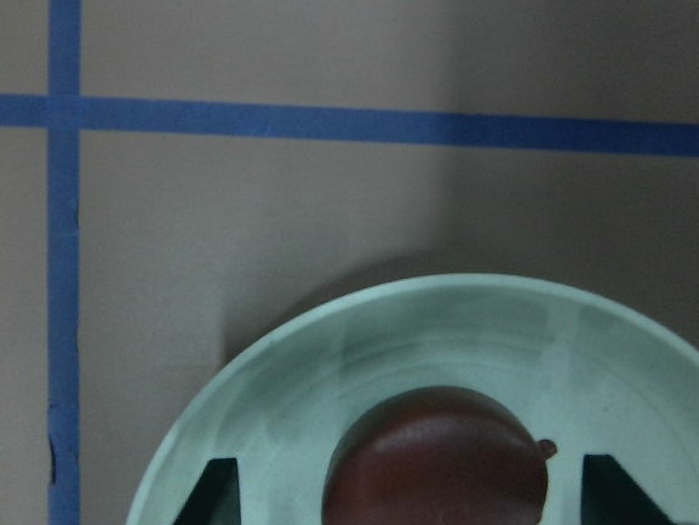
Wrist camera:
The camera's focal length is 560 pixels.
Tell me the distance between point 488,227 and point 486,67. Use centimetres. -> 4.9
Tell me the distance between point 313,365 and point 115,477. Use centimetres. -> 7.8
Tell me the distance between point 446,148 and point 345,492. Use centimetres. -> 10.3
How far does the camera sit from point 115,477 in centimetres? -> 18.4
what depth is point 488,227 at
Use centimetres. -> 17.3
